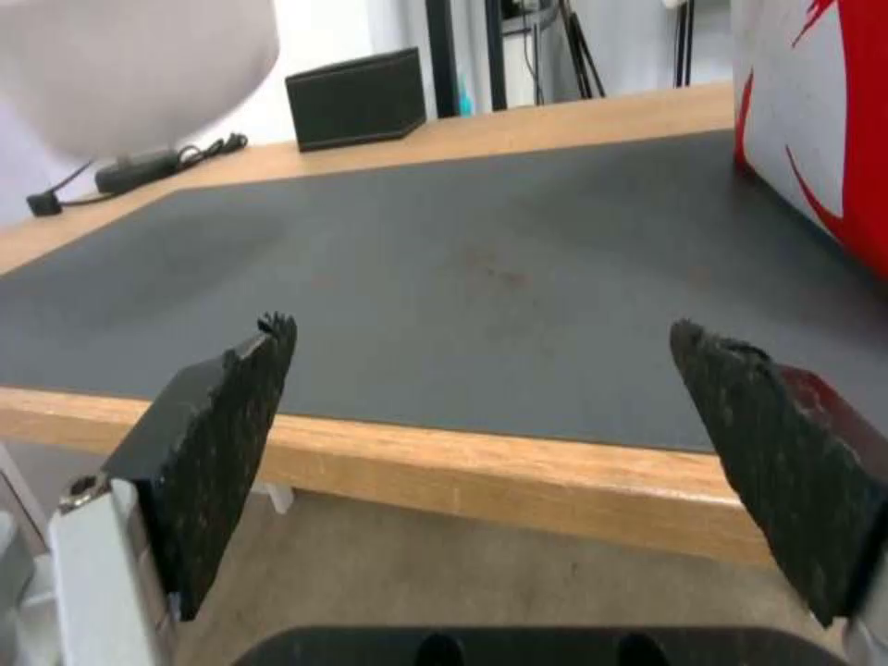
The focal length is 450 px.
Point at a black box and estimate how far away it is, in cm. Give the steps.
Position in the image: (365, 100)
Edge pixels: (293, 116), (421, 89)
Size in pixels = sqrt((421 - 293)^2 + (116 - 89)^2) = 131 px
Real size: about 22.4 cm
Distance from the camera = focal length * real size / size in pixels = 450 * 22.4 / 131 = 76.9 cm
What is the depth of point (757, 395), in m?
0.095
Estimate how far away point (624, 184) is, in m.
0.411
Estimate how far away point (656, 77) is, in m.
2.612
